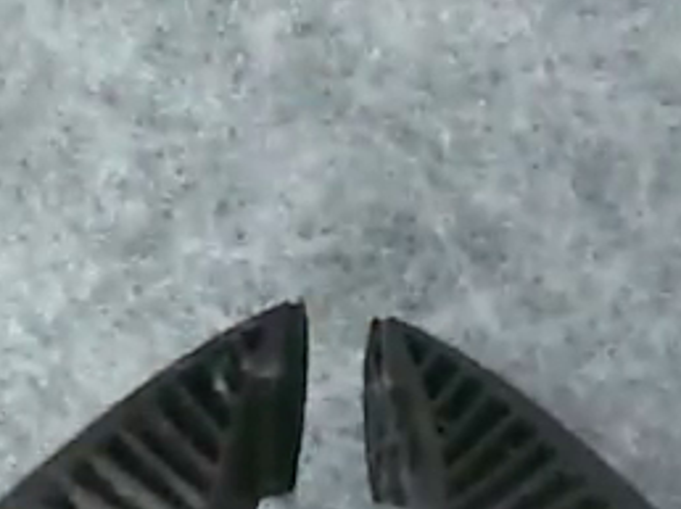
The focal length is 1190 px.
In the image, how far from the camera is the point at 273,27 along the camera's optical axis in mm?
157

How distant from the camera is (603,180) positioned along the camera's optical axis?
15.2 centimetres

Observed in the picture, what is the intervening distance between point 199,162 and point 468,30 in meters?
0.039

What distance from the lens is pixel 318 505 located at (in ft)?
0.489

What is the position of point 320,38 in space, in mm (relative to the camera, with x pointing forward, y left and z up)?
(156, 3, 29)

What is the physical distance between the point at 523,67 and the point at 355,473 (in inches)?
2.21

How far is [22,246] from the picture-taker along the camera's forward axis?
158 mm

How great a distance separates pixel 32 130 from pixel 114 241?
18 millimetres

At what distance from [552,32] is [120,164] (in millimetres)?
59

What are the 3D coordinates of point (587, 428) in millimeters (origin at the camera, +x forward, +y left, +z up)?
(150, -31, -22)

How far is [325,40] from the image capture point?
156 millimetres

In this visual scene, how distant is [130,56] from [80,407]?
0.149 feet

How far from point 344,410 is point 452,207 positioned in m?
0.029

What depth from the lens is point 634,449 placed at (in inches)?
5.85

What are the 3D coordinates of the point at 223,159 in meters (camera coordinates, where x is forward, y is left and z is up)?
(0.156, 0.015, 0.012)

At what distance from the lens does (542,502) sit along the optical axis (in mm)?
100

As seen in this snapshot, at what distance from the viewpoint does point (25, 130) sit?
0.159 m

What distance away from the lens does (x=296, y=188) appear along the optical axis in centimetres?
15.5
